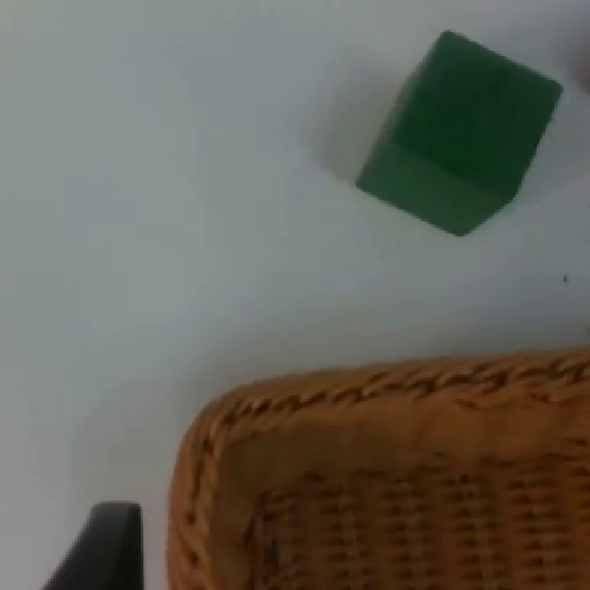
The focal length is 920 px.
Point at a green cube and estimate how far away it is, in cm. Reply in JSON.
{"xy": [454, 152], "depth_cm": 32.7}
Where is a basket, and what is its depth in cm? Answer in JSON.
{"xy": [434, 506], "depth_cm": 33.7}
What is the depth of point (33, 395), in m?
0.35
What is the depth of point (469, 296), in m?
0.36
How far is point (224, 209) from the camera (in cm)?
36.8
